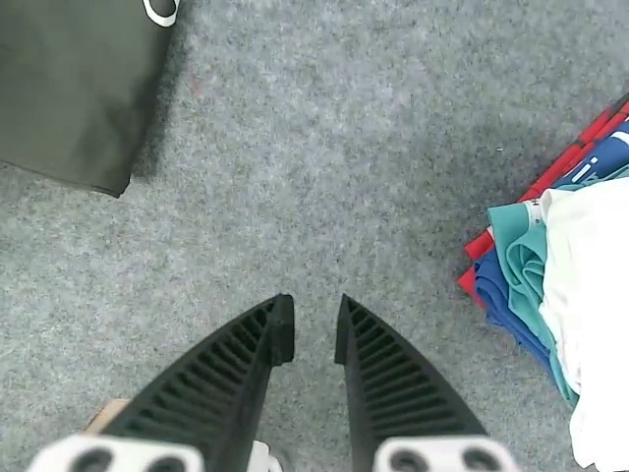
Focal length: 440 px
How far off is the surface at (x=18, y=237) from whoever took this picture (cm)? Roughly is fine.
About 25 cm.
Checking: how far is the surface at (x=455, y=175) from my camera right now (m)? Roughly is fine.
About 0.26 m.
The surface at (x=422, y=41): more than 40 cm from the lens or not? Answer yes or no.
No.
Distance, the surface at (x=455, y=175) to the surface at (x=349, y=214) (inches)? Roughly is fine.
About 3 in.
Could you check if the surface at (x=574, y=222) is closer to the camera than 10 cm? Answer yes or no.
No.
